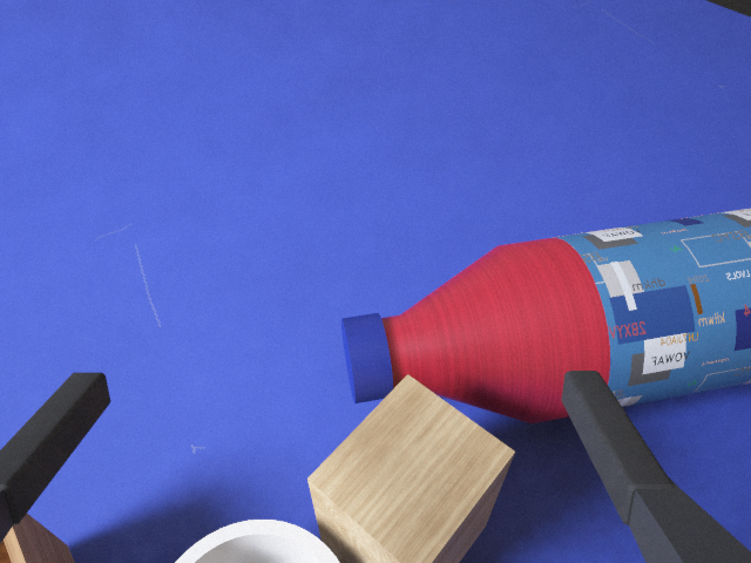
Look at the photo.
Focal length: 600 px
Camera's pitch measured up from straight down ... 41°
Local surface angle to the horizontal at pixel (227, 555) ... 89°
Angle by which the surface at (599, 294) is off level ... 20°
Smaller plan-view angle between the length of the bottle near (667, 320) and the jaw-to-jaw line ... 11°
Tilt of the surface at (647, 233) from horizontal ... 23°
